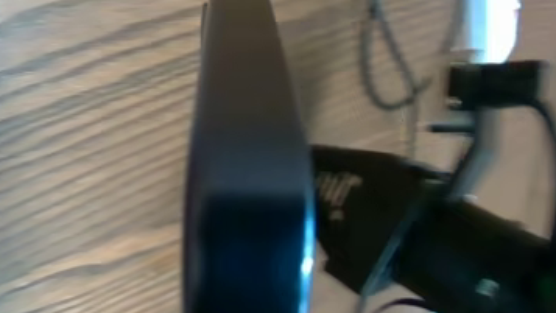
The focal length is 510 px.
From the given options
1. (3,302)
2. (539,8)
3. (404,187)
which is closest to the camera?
(3,302)

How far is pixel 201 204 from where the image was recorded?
4.5cm

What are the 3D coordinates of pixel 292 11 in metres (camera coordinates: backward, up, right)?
(-0.315, 0.086, 0.007)

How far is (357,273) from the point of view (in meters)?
0.25

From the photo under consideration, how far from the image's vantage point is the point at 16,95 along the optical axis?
0.19 meters

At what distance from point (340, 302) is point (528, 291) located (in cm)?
24.6

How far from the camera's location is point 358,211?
0.877ft

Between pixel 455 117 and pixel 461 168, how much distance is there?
2.6cm

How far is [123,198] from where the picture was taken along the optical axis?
0.24m

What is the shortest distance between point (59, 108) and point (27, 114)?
0.01 meters

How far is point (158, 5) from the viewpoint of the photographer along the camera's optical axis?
0.770ft

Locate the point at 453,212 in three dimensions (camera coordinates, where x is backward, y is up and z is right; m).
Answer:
(-0.264, -0.028, 0.085)

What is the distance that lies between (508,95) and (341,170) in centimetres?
8.6

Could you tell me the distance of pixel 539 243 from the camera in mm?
246

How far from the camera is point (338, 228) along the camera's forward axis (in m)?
0.27

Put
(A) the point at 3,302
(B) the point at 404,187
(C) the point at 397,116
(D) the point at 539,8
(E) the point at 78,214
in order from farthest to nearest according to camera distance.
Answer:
(D) the point at 539,8 > (C) the point at 397,116 > (B) the point at 404,187 > (E) the point at 78,214 > (A) the point at 3,302

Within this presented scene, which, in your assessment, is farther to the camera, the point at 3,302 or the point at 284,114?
the point at 3,302

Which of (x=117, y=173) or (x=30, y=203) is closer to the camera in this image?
(x=30, y=203)

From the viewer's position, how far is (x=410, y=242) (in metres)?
0.26

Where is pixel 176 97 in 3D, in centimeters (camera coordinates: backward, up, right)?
(-25.5, 3.0, -5.2)

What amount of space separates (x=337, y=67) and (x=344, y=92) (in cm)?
2.3

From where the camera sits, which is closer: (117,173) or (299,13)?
(117,173)

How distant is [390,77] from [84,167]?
289 millimetres
